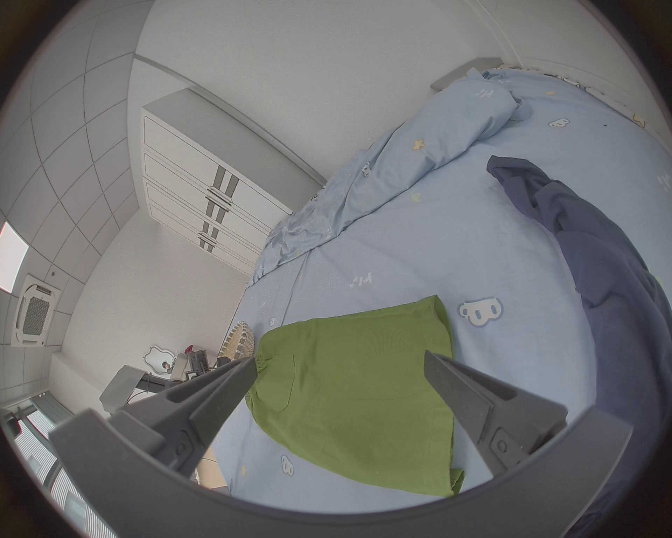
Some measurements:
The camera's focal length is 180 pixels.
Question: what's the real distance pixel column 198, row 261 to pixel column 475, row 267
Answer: Just about 3.03 m.

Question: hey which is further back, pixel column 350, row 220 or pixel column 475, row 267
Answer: I'd go with pixel column 350, row 220.

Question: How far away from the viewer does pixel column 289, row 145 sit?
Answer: 1.34 m or so.

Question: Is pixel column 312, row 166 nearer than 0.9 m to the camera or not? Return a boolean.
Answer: false

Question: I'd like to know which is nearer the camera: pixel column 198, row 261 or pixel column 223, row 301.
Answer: It looks like pixel column 198, row 261 is nearer.

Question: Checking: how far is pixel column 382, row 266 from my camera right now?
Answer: 0.35 m.

